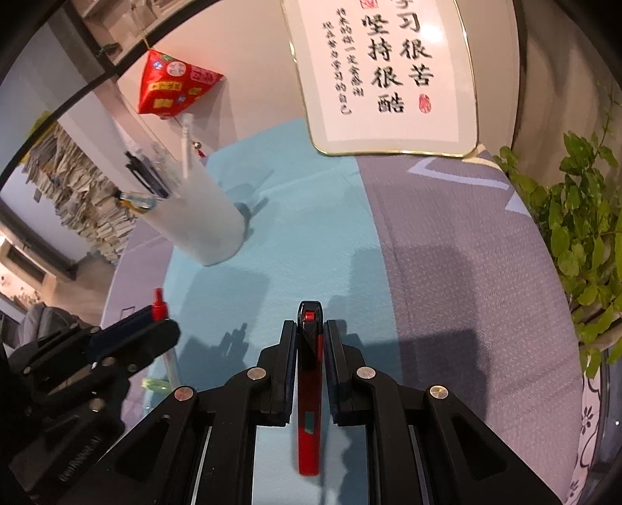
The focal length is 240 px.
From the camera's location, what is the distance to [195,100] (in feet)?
1.40

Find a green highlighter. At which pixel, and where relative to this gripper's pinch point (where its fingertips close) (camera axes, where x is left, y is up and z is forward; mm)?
(156,385), offset (151, -81, 49)

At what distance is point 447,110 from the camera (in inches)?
6.83

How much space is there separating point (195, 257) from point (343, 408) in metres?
0.22

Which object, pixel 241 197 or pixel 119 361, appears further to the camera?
pixel 241 197

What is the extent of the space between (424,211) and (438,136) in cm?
9.4

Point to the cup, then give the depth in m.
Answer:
[203, 217], 0.194 m

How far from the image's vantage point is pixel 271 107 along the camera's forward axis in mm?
506

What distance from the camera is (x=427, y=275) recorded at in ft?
0.53

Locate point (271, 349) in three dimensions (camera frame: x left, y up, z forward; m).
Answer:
(0.016, -0.036, 0.096)

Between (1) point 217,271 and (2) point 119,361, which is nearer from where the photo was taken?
(2) point 119,361

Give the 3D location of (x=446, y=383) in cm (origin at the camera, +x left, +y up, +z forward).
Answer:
(-8.6, -7.4, 12.0)

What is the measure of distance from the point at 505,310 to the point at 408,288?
78mm

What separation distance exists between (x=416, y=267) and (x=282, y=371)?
0.425 ft

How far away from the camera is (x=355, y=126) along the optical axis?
22.8 cm

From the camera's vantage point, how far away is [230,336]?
0.19m

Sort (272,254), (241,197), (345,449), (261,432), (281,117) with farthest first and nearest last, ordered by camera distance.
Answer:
(281,117) > (241,197) > (272,254) > (261,432) > (345,449)

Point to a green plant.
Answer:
(583, 240)

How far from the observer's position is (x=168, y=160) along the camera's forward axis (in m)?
0.14

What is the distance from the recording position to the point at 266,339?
0.590 feet
